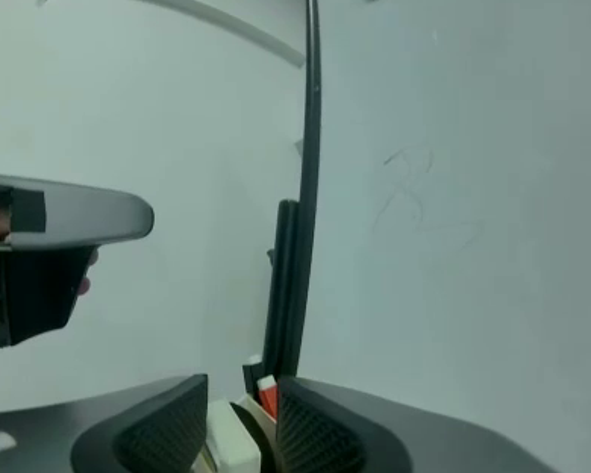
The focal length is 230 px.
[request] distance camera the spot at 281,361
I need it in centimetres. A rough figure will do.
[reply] 19
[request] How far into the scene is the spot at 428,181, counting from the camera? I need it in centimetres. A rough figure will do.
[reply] 14
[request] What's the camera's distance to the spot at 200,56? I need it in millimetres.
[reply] 753
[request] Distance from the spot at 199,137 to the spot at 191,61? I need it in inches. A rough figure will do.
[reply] 13
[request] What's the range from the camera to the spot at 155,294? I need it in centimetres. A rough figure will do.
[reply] 62
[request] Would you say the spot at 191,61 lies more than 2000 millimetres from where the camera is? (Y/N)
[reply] N
